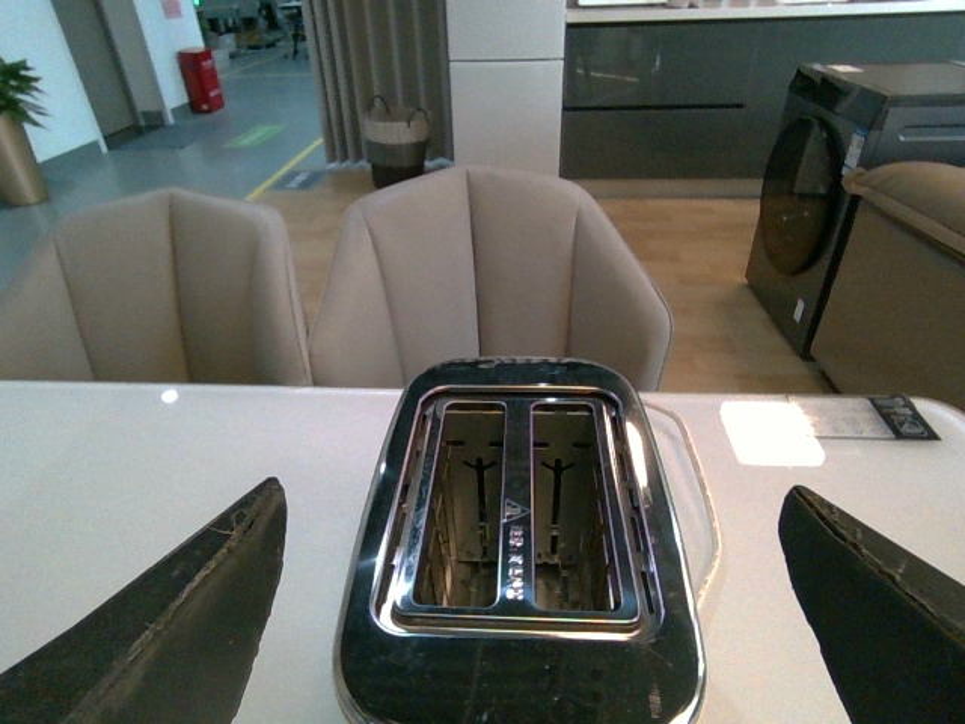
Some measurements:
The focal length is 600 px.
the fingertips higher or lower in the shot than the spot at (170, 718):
higher
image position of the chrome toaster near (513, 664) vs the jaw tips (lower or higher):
lower
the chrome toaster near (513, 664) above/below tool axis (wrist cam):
down: 0.144 meters
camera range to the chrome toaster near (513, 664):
0.230 meters
